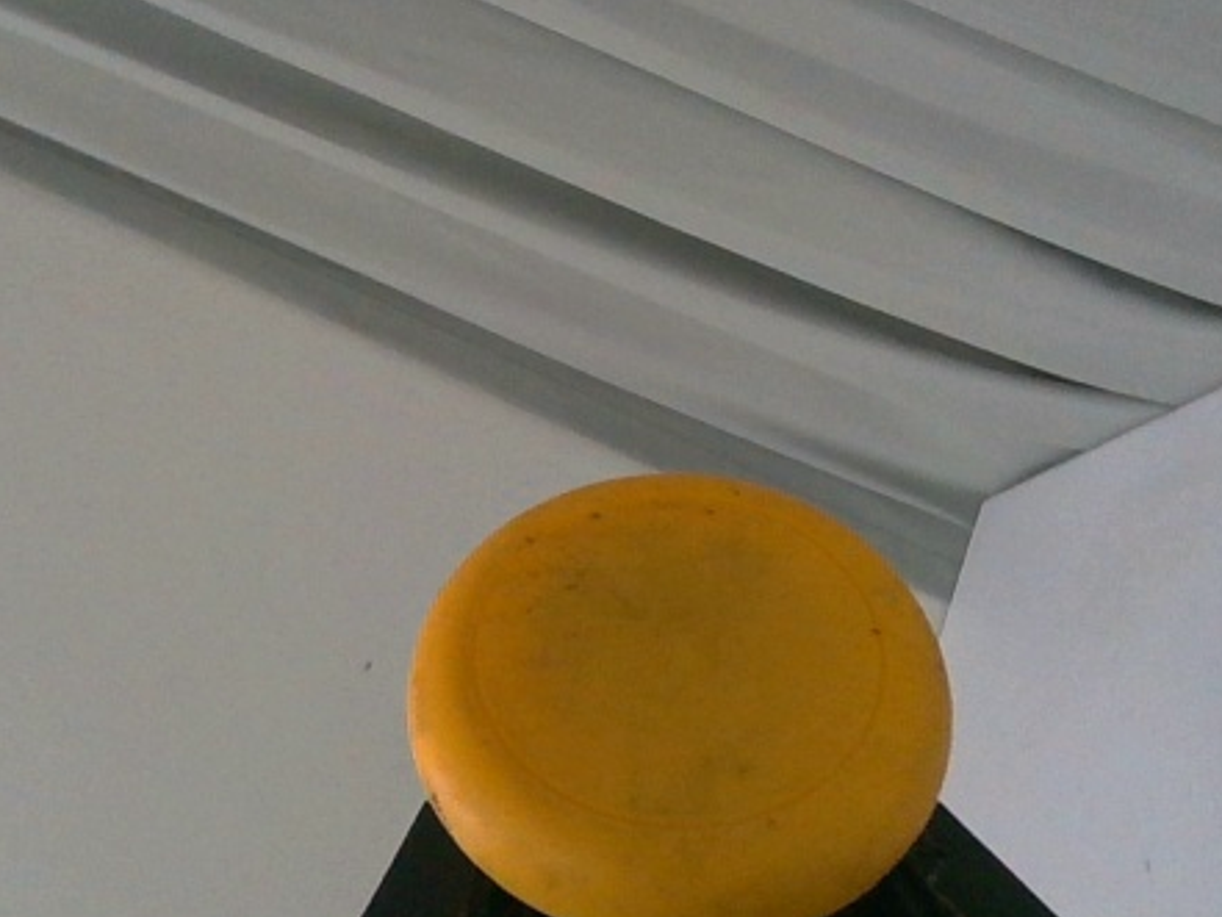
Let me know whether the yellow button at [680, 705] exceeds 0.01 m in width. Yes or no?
Yes
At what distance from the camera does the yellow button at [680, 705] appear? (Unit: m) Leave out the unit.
0.070
